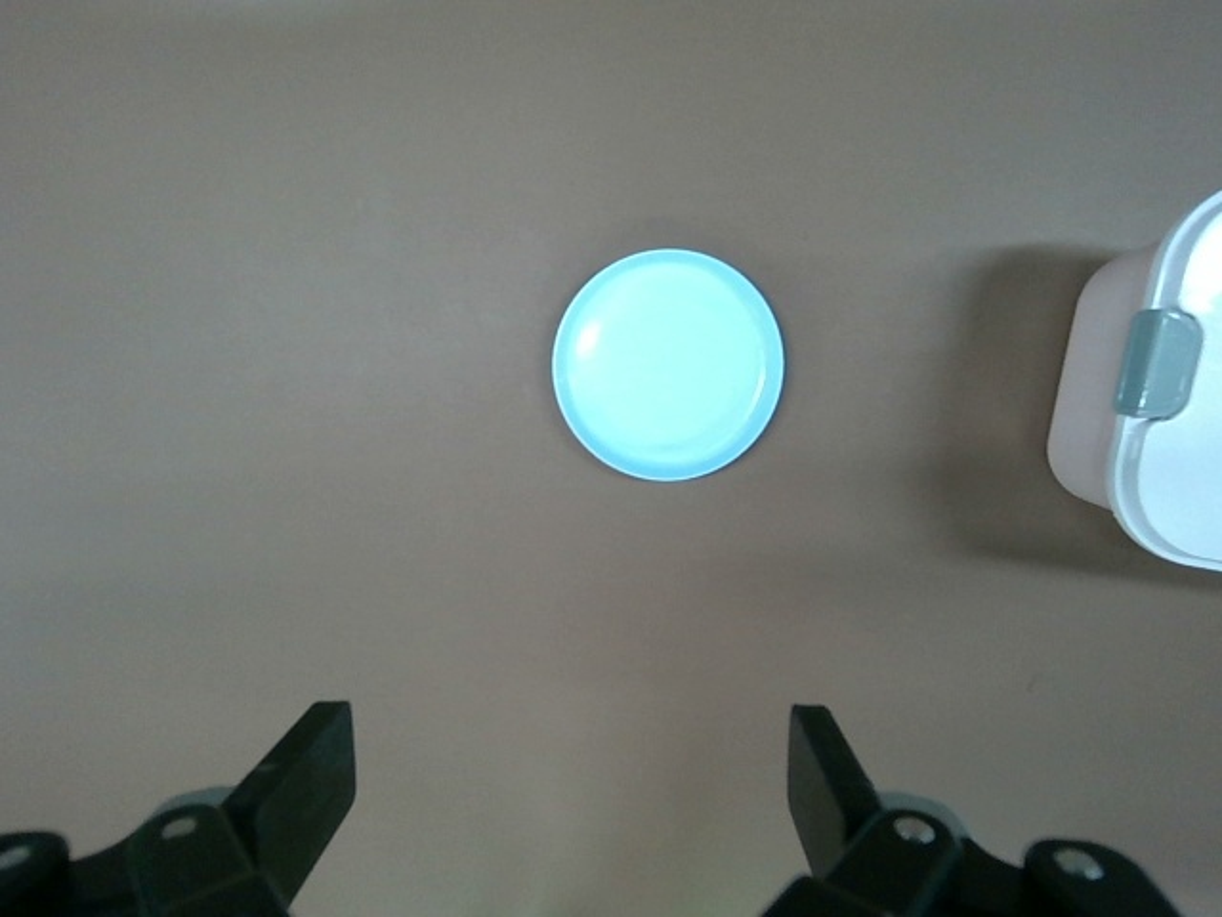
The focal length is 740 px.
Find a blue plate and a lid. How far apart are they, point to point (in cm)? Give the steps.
Blue plate: pixel (669, 358), depth ≈ 60.8 cm
Lid: pixel (1165, 482), depth ≈ 45.2 cm
Difference in the image plane ≈ 31.2 cm
Depth difference = 60.8 - 45.2 = 15.6 cm
Distance = sqrt(difference in the image plane^2 + depth difference^2) = sqrt(31.2^2 + 15.6^2) = 34.9 cm
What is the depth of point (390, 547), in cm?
65.0
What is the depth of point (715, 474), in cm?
62.5
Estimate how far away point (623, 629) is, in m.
0.647
